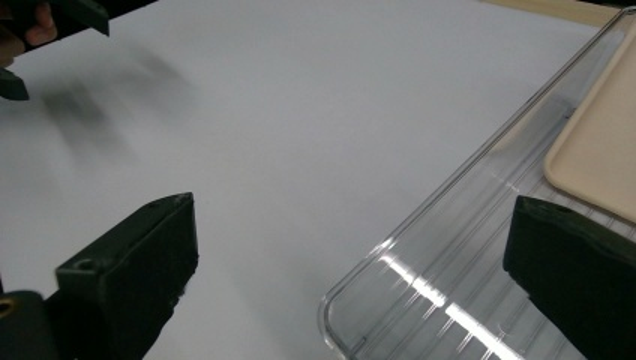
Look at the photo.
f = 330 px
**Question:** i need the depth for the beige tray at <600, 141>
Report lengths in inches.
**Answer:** roughly 8.1 inches

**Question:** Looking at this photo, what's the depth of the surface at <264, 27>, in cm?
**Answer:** roughly 38.7 centimeters

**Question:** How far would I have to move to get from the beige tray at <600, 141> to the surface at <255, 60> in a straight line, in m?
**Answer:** roughly 0.299 meters

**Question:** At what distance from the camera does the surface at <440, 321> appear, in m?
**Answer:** roughly 0.161 meters

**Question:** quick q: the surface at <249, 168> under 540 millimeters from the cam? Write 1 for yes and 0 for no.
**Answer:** 1

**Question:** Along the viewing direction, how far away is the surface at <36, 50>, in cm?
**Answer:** roughly 45.8 centimeters

